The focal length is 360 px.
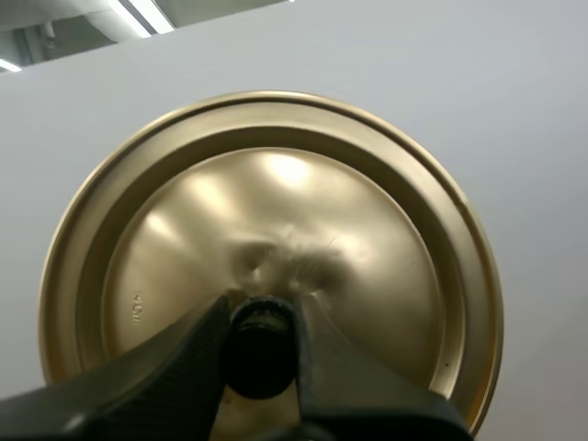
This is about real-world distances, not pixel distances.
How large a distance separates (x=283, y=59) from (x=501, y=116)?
0.975 ft

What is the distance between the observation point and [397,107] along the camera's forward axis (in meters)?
0.47

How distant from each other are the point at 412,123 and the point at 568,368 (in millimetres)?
377

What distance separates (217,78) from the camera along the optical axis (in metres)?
0.50

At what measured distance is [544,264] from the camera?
1.446ft

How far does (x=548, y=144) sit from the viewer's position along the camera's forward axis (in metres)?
0.45

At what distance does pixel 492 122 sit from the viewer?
456 millimetres

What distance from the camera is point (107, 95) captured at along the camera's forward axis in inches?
20.22

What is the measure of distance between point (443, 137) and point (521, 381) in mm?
334

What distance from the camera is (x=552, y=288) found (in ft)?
1.46

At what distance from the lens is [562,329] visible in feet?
1.48

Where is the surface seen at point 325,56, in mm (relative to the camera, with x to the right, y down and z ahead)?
(34, -224, 487)

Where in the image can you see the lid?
(286, 201)

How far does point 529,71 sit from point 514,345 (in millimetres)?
355

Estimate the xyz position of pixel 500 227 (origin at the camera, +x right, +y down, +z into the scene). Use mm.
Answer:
(247, 9, 438)
